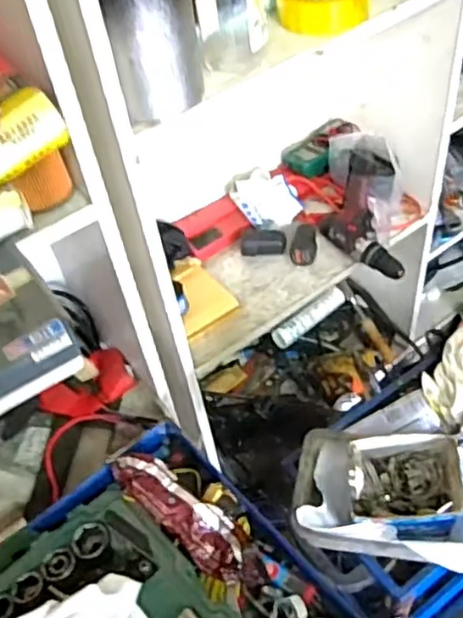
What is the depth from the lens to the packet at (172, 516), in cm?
76.0
